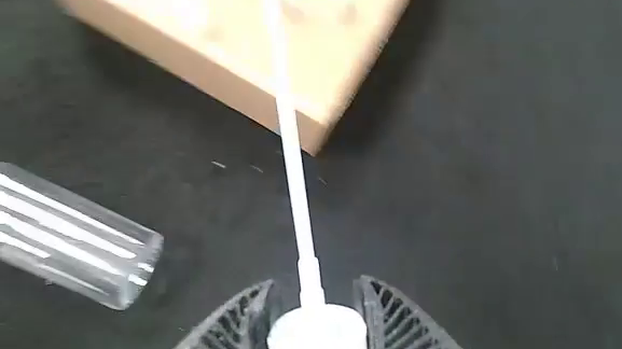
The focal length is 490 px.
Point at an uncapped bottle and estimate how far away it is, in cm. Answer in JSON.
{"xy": [70, 243], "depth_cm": 22.9}
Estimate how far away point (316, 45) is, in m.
0.294
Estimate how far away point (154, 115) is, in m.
0.273
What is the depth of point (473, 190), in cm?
29.6
